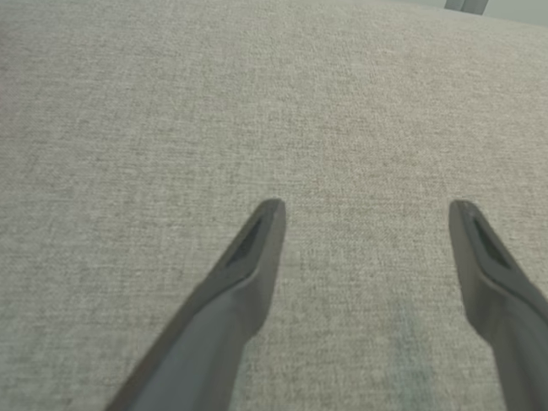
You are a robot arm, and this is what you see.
Pixel (188, 163) has a depth from the camera of 15.8 centimeters.
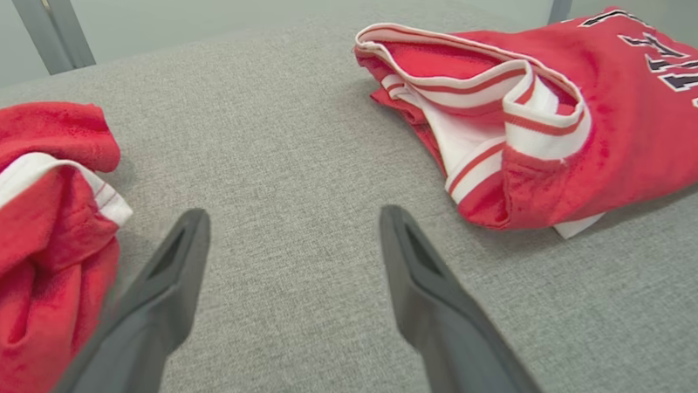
Pixel (283, 136) has a depth from the camera of 25.9 centimeters.
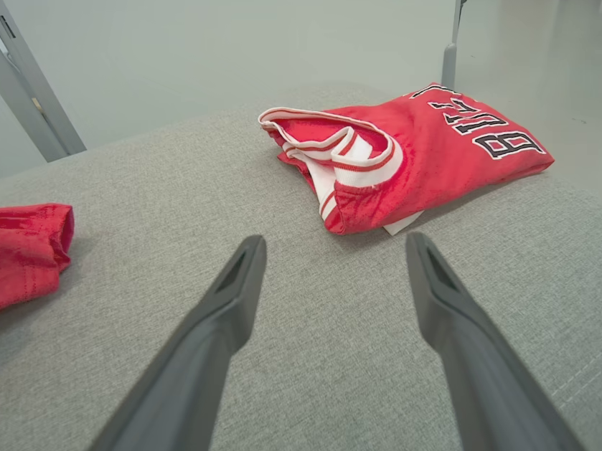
Pixel (255, 359) has a depth from the camera of 19.6 centimeters.
